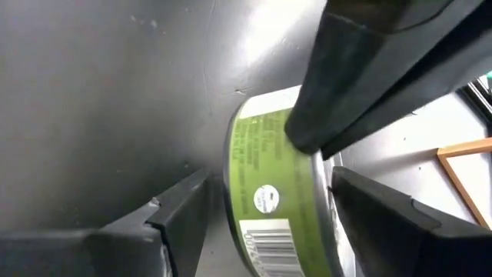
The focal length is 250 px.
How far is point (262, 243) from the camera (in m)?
0.078
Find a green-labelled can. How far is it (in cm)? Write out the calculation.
Position in the image: (277, 203)
Endpoints: (225, 197), (325, 180)
Apparent size = √((325 - 225)² + (197 - 180)²) = 101 px
Real size ≈ 3.2 cm
Depth = focal length · real size / apparent size = 250 · 3.2 / 101 = 7.9 cm
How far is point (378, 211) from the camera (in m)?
0.073
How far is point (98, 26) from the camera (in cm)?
15.5
